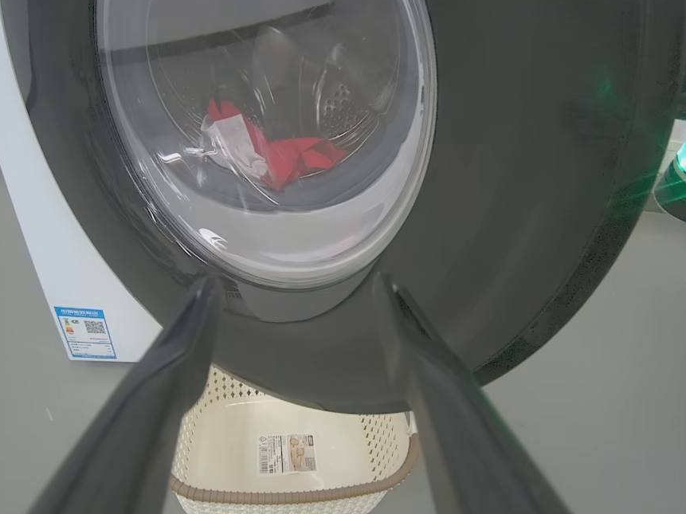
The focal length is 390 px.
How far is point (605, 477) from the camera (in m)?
0.586
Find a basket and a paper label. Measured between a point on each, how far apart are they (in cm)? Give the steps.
Basket: pixel (248, 433), depth ~ 54.0 cm
Paper label: pixel (284, 449), depth ~ 53.3 cm
Offset across the image ~ 5.3 cm
Depth offset = 54.0 - 53.3 = 0.7 cm
Total distance = sqrt(offset across the image**2 + depth offset**2) = sqrt(5.3**2 + 0.7**2) = 5.3 cm
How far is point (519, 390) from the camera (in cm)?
69.7
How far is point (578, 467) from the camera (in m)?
0.592
